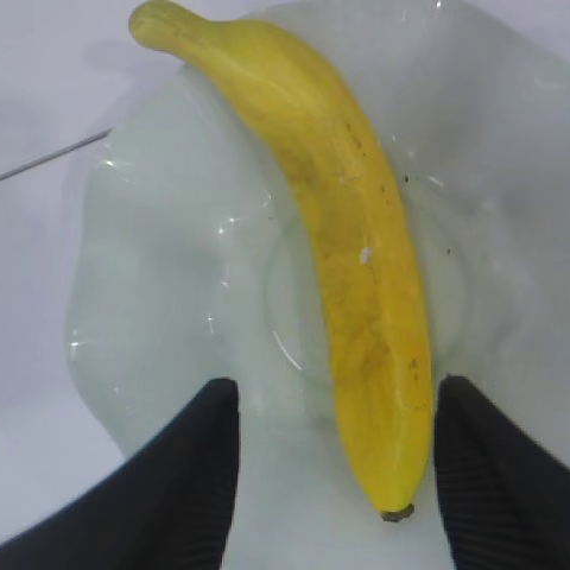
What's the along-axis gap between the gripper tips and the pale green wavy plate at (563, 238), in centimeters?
13.5 cm forward.

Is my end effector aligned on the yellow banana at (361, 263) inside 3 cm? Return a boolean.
True

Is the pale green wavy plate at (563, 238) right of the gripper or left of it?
Right!

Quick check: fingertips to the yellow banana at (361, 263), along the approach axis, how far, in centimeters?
The yellow banana at (361, 263): 10.1 cm.

